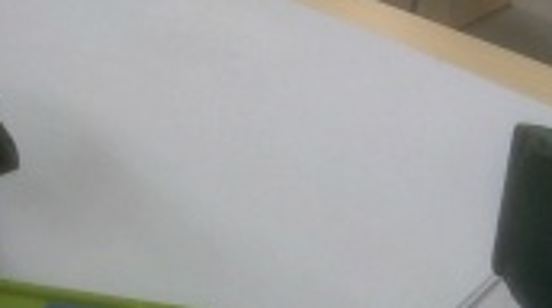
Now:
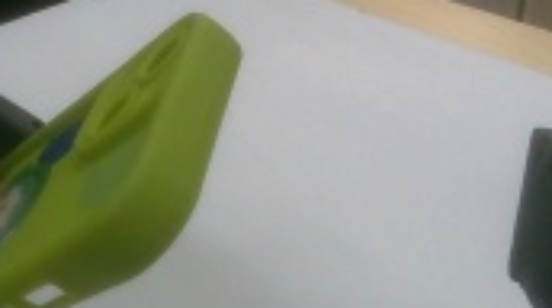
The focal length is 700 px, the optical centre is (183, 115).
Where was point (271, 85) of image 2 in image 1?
[147, 30]
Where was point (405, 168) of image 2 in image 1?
[247, 97]
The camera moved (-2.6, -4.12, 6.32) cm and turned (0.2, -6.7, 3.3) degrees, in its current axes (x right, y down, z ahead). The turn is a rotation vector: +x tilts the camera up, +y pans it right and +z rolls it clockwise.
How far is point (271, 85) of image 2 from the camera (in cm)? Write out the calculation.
Same point in image 1: (147, 30)
Lens distortion: small
Without the rotation = (147, 30) rotated by (-0.2, 6.7, -3.3) degrees = (224, 32)
Shift in y = 32 - 85 = -53 px
Pixels from centre = 32 - 115 = -83 px
Depth = (focal length · move down - pixels from centre · move ahead) / shift = (700 · (-4.12) - (-83) · 6.32) / (-53) = (-2884 - (-524.56)) / (-53) = -2359.44 / (-53) = 44.5 cm
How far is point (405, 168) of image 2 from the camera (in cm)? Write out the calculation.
Same point in image 1: (247, 97)
Lens distortion: small
Without the rotation = (247, 97) rotated by (-0.2, 6.7, -3.3) degrees = (330, 93)
Shift in x = 330 - 405 = -75 px
Pixels from centre = 330 - 183 = 147 px
Depth = (focal length · move right - pixels from centre · move ahead) / shift = (700 · (-2.6) - 147 · 6.32) / (-75) = (-1820 - 929.04) / (-75) = -2749.04 / (-75) = 36.7 cm
